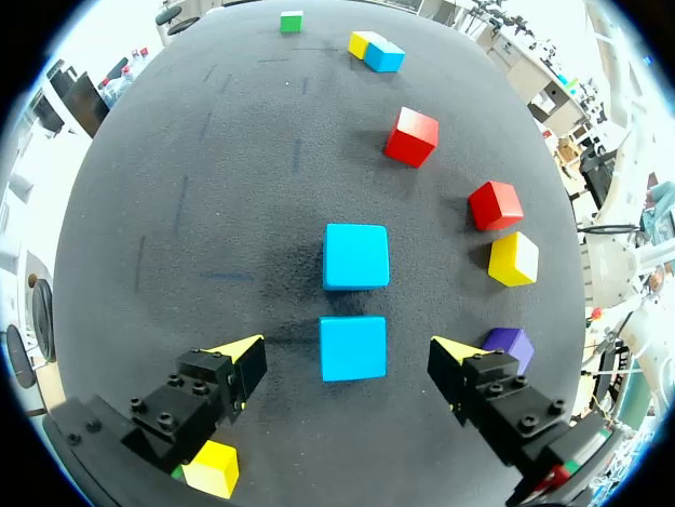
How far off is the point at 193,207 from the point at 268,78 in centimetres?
15.1

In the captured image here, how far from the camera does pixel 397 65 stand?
0.184 meters

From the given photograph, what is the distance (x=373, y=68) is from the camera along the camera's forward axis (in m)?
0.188

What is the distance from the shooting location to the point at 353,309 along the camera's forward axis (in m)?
0.132

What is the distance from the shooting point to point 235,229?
134 millimetres

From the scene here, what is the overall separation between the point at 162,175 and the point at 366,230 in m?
0.166

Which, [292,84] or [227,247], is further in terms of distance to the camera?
[292,84]

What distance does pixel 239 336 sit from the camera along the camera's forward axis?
0.119 meters

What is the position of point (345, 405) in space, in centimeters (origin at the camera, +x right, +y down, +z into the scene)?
(0.4, 9.3, 11.7)

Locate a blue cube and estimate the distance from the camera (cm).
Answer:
(353, 347), 9.9 cm

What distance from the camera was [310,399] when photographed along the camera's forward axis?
11.6 centimetres

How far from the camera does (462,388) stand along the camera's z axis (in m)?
0.065

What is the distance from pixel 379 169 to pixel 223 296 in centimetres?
13.7

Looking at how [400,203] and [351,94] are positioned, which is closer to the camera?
[400,203]

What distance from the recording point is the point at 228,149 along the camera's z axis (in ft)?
0.480

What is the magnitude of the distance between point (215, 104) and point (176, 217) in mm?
117

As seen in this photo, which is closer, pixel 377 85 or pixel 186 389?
pixel 186 389

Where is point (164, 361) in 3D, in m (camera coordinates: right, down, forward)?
(-0.117, 0.071, 0.107)
